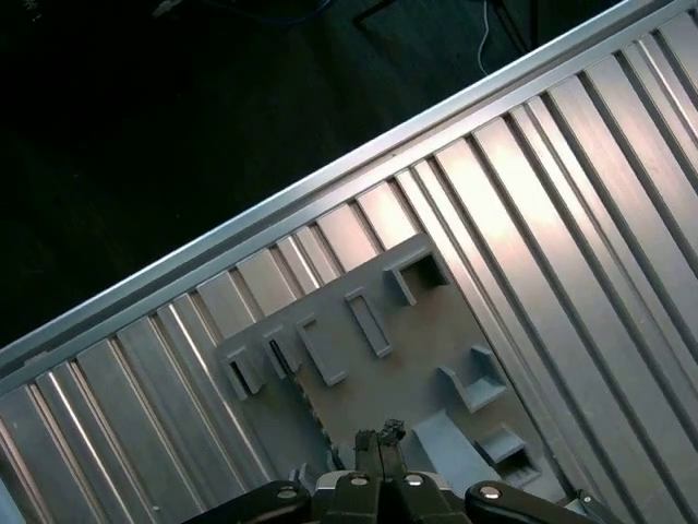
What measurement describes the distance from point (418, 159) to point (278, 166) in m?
0.825

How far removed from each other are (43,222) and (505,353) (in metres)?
1.224

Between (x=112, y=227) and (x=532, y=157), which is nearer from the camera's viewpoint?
(x=532, y=157)

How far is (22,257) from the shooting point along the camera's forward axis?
3.694 feet

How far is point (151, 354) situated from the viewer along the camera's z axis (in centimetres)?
37.0

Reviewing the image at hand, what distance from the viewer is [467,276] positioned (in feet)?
1.229

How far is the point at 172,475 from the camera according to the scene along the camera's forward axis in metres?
0.366

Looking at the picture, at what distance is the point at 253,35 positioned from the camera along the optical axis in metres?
1.178

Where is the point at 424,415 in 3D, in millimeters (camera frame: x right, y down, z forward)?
(65, 124, 364)

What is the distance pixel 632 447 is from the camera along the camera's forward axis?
37.3cm

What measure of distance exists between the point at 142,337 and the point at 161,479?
0.400 feet

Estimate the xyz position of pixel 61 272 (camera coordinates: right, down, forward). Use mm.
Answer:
(-748, 12, 1122)

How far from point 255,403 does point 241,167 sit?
89.4 centimetres

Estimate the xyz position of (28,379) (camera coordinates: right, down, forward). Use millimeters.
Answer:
(-273, 96, 367)

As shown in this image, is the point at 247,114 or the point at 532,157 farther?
the point at 247,114

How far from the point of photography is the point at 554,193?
37.9 centimetres

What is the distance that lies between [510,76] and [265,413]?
36.4 centimetres

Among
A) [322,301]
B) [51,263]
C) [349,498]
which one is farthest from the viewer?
[51,263]

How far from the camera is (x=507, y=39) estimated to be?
1183mm

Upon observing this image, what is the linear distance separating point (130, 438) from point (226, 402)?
0.087 m

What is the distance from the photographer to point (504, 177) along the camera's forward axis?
379 mm

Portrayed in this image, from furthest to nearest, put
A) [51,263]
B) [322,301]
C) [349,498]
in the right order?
[51,263], [322,301], [349,498]

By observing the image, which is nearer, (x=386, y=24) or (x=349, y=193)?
(x=349, y=193)
